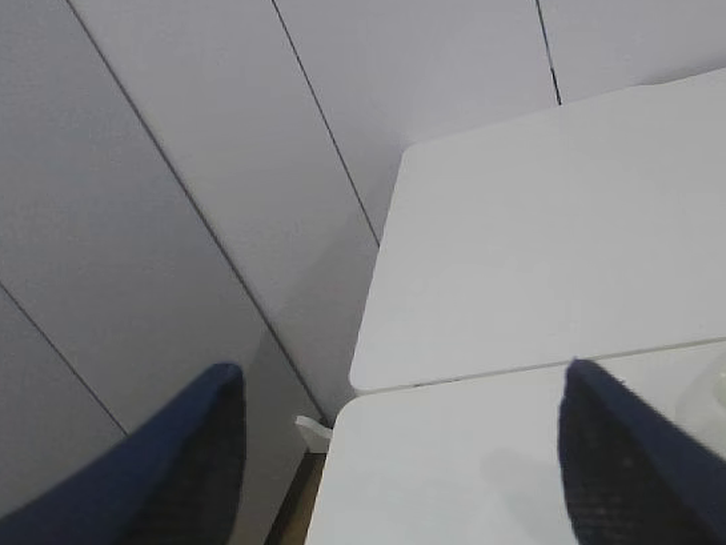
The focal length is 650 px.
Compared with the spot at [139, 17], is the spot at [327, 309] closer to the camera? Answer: No.
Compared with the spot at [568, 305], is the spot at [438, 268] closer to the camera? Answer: No.
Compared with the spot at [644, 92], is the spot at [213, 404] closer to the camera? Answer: Yes.
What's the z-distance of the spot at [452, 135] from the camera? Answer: 113.4 cm.
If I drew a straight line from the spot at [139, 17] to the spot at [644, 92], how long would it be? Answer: 83.0 cm.
